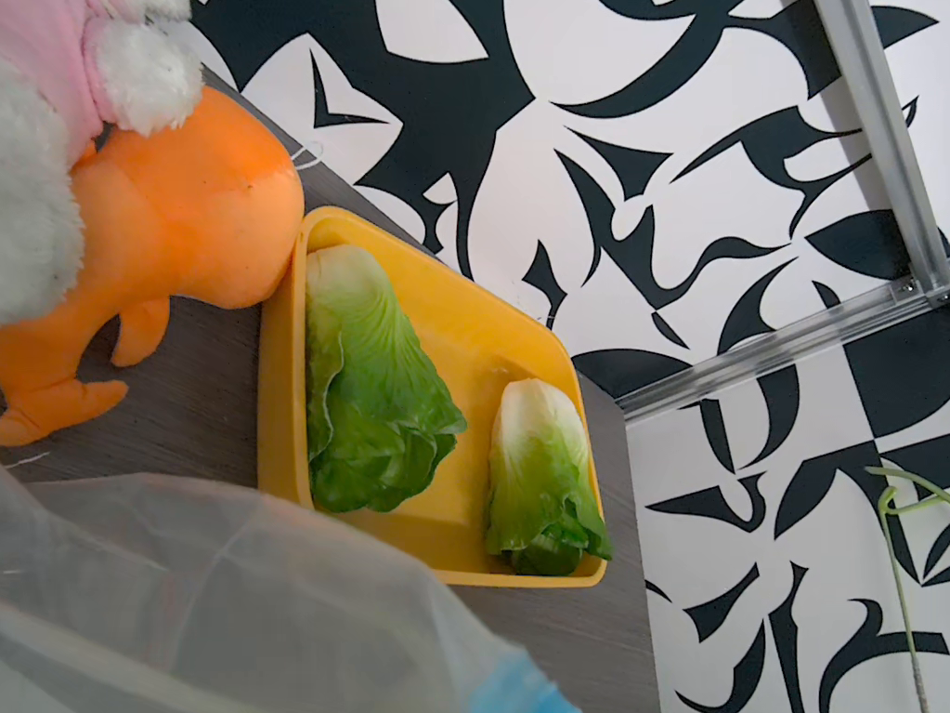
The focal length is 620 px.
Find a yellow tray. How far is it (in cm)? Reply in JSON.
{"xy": [486, 346], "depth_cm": 61.9}
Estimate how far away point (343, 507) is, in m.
0.384
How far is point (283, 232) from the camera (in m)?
0.378
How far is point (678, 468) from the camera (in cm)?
88.1
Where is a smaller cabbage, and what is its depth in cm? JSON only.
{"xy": [548, 528], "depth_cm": 50.7}
